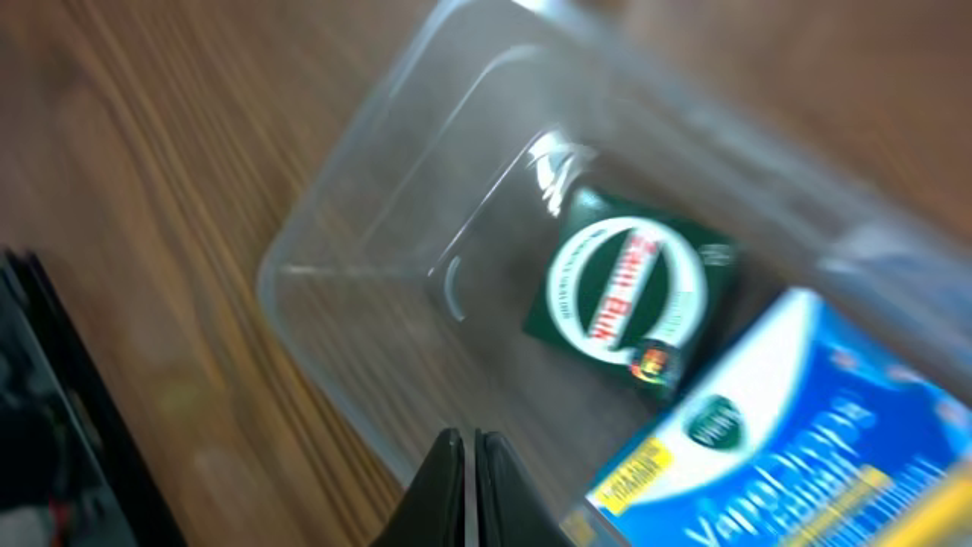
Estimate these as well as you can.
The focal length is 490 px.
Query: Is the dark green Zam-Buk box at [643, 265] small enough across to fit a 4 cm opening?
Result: no
